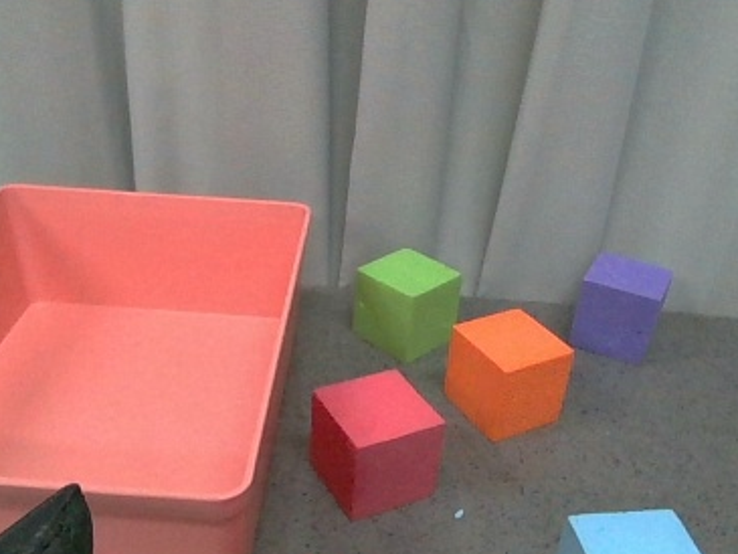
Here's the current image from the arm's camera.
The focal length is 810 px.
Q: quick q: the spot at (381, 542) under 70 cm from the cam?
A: Yep
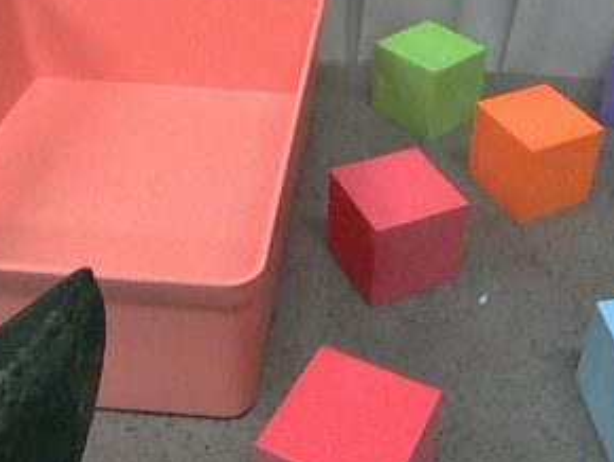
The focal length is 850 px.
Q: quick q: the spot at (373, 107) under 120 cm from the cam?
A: Yep
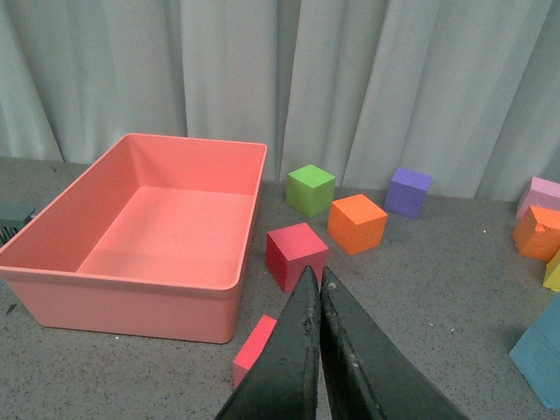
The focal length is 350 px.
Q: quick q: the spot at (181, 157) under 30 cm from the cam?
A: Nope
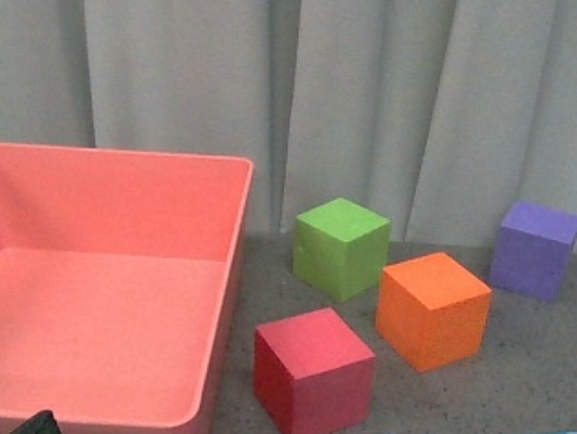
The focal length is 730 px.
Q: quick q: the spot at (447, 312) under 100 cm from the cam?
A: Yep
